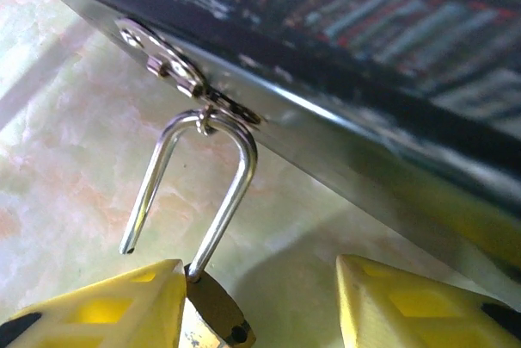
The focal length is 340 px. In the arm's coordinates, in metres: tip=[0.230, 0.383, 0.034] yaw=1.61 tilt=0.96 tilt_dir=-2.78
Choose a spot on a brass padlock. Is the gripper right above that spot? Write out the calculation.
Brass padlock: at (206, 320)
Going straight down, the gripper lands at: (287, 278)
Error right in the image ≈ -0.019 m
Error up in the image ≈ -0.012 m
Image right, in the arm's axes = (cos(yaw), sin(yaw)) = (cos(1.61), sin(1.61)) = (-0.039, 0.999)
Image up, in the arm's axes = (-sin(yaw), cos(yaw)) = (-0.999, -0.039)
Move = error right · image right + error up · image up = -0.019 · (-0.039, 0.999) + (-0.012) · (-0.999, -0.039) = (0.013, -0.019) m
New position = tip + move = (0.230, 0.383) + (0.013, -0.019) = (0.243, 0.364) m
Distance to move = √(0.013² + (-0.019)²) = 0.023 m
Lined up (within 0.02 m)? 0.023 ≥ 0.02, so no
